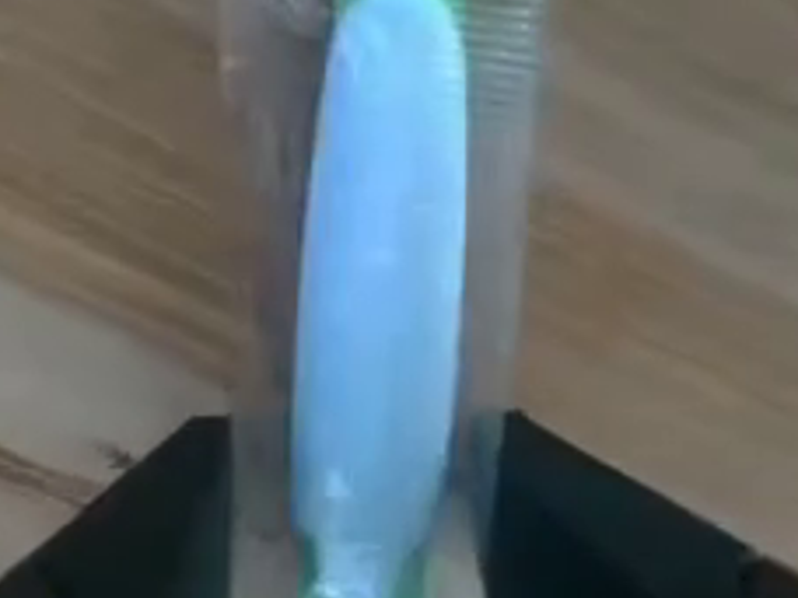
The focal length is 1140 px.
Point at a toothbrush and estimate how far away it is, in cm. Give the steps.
Pixel: (386, 208)
Endpoints: (295, 356), (456, 364)
Apparent size = √((456 - 295)² + (364 - 356)²) = 161 px
Physical size ≈ 1.3 cm
Depth = focal length · physical size / apparent size = 1140 · 1.3 / 161 = 9.2 cm
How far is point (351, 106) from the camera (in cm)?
8.6
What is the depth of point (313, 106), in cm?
9.1
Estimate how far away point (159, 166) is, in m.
0.095
